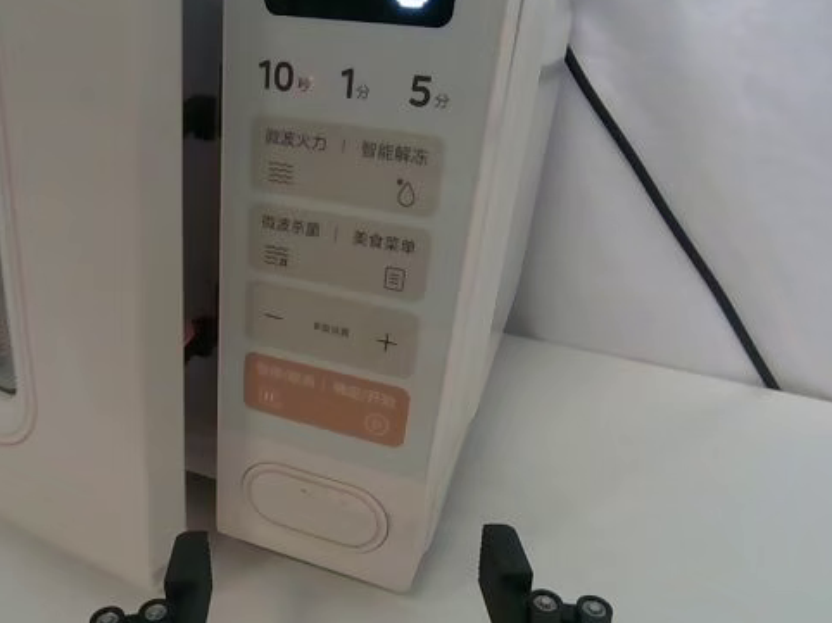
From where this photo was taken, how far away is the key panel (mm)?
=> 209 mm.
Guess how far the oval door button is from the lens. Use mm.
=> 252 mm.
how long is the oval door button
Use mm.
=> 56 mm.
